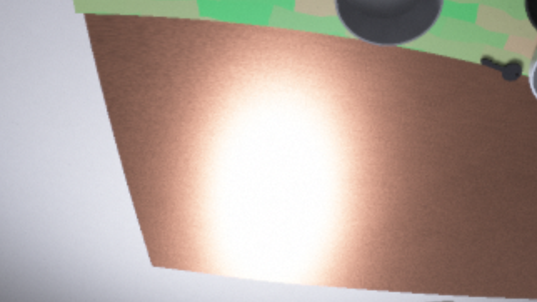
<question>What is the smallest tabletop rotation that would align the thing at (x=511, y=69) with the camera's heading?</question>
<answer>72°</answer>
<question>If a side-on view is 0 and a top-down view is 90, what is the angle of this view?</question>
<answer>42°</answer>
